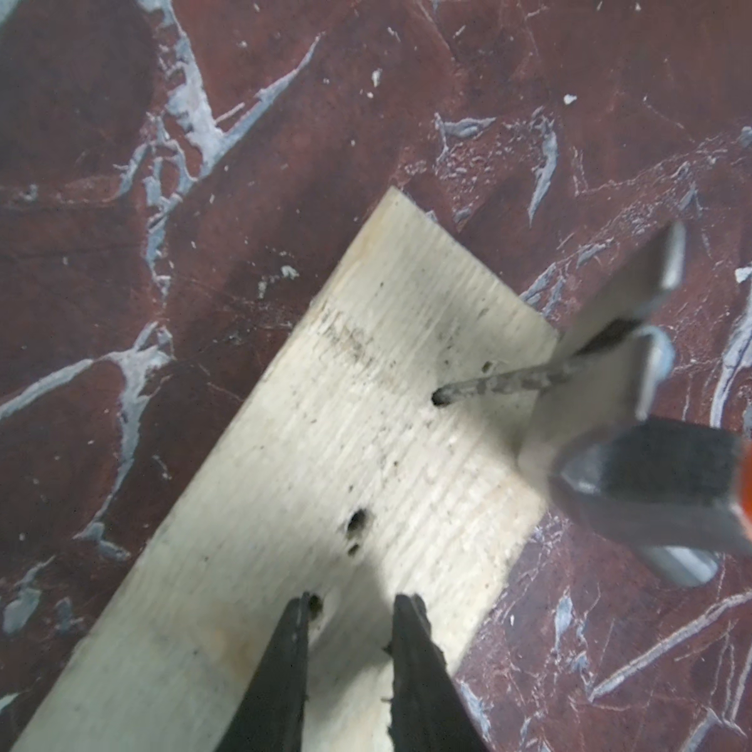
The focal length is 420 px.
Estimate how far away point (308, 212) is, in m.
0.139
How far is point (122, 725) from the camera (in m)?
0.089
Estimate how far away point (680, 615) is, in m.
0.168
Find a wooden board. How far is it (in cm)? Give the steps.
Position in the image: (335, 488)
Edges: (200, 468), (467, 649)
Span in pixels = sqrt((467 - 200)^2 + (649 - 468)^2) = 323 px
Actual span: about 7.7 cm
Distance from the camera = focal length * actual span / span in pixels = 420 * 7.7 / 323 = 10.0 cm
